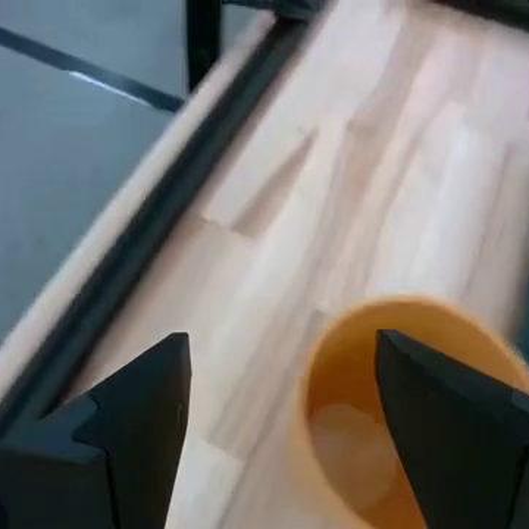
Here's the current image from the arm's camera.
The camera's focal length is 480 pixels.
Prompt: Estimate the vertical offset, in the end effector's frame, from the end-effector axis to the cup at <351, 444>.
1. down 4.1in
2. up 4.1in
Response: 1

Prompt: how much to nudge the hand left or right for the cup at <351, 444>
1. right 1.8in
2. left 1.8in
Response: 1

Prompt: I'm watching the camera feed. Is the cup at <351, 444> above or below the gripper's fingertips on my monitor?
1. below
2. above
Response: 1

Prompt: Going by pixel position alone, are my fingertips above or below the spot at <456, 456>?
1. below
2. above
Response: 2

